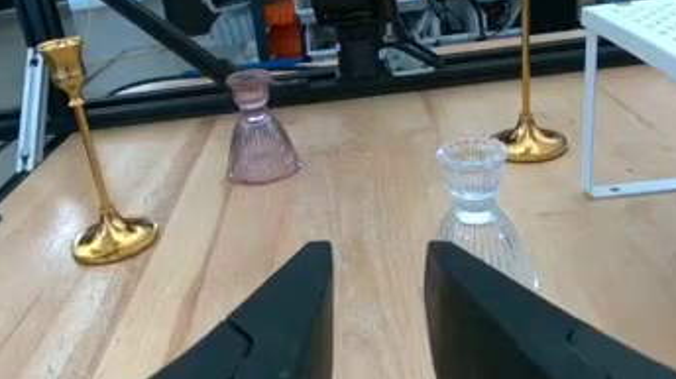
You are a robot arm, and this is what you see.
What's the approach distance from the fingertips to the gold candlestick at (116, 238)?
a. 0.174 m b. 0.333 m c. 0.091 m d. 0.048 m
b. 0.333 m
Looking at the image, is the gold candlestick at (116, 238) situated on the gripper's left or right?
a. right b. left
b. left
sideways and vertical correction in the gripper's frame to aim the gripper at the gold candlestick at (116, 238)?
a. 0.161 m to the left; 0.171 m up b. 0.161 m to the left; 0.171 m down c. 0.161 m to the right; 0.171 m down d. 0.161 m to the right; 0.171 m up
b. 0.161 m to the left; 0.171 m down
